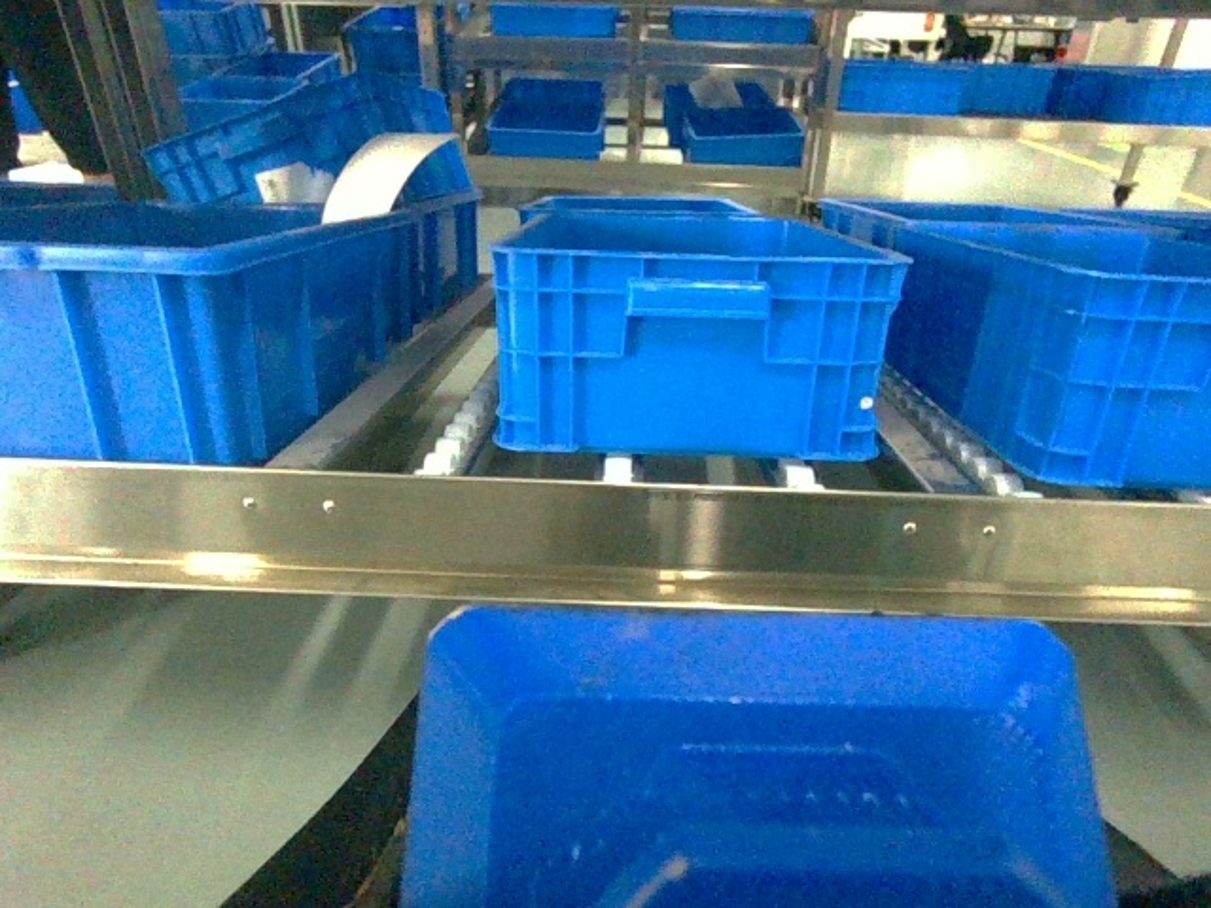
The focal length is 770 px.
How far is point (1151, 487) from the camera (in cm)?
60.2
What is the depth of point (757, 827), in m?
0.067
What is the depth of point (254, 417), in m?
0.561
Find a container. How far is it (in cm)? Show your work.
Location: (663, 331)
Endpoints: (500, 330), (882, 340)
Size in the image = √((882 − 500)² + (340 − 330)²) = 382 px
Actual size ≈ 29.3 cm
Depth = focal length × actual size ÷ size in the image = 770 × 29.3 ÷ 382 = 59.1 cm
